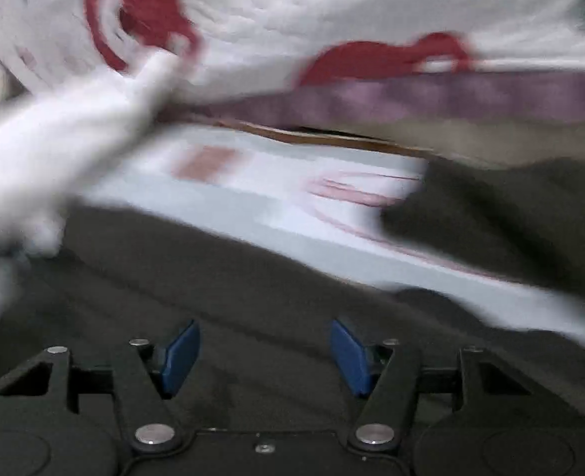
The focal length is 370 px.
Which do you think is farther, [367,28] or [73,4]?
[73,4]

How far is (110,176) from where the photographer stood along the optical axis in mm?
387

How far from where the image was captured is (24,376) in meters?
0.07

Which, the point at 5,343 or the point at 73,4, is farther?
the point at 73,4

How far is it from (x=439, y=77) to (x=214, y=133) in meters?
0.26

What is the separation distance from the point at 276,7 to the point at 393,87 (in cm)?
14.3

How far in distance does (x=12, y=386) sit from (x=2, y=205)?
330mm

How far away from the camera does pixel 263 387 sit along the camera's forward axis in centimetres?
19.8

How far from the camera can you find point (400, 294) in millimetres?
240

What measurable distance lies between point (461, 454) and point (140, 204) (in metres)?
0.35

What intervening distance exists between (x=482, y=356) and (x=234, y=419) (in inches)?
5.71

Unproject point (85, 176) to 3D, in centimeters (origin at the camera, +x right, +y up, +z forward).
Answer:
(-22.6, 6.8, 36.1)

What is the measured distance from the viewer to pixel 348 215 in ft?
0.99

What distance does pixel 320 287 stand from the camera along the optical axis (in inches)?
8.92

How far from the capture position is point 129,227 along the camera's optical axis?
269 mm

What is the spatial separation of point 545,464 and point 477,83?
0.33 m

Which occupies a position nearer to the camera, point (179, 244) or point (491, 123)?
point (179, 244)

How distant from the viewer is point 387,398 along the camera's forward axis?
2.74 inches

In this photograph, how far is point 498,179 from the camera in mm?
236

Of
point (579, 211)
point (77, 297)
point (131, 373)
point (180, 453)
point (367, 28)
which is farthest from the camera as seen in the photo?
point (367, 28)

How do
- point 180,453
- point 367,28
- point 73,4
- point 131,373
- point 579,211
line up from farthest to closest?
1. point 73,4
2. point 367,28
3. point 579,211
4. point 131,373
5. point 180,453

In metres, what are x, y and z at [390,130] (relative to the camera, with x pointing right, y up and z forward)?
(0.102, 0.110, 0.364)

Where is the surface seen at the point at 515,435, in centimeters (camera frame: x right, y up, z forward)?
(4.0, -3.4, 5.1)
